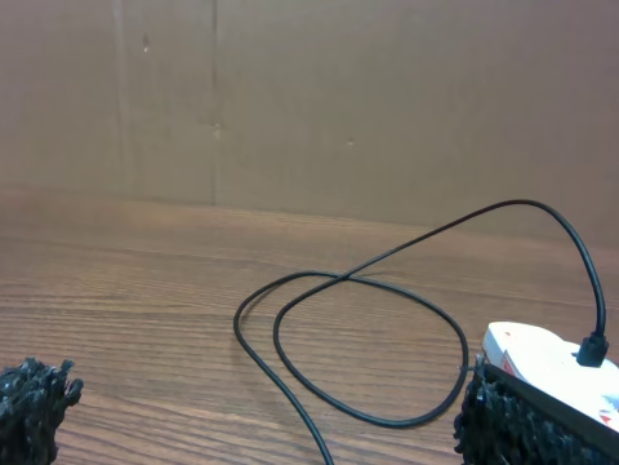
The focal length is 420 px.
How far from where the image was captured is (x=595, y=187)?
59.4 centimetres

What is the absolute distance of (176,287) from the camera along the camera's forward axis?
0.432 m

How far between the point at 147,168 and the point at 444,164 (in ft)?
1.401

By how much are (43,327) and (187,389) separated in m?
0.158

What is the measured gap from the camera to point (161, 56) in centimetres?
54.8

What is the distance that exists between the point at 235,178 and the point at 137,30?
238 millimetres

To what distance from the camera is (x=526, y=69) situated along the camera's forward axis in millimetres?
538

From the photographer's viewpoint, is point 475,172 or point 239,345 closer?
point 239,345

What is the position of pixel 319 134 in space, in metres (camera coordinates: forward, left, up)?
(0.582, -0.012, 0.134)

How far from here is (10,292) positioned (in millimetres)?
395

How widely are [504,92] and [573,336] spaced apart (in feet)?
0.994

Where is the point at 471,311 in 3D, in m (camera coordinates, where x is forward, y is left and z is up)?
(0.442, -0.162, -0.080)

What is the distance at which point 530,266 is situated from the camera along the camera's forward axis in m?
0.540

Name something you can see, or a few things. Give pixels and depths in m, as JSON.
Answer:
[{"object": "plain brown wall", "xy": [375, 105], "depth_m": 0.563}]

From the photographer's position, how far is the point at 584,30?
51.9 centimetres

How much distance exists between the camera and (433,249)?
0.560 metres

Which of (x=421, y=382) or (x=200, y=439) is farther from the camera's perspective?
(x=421, y=382)

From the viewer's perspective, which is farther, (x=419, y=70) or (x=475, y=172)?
(x=475, y=172)
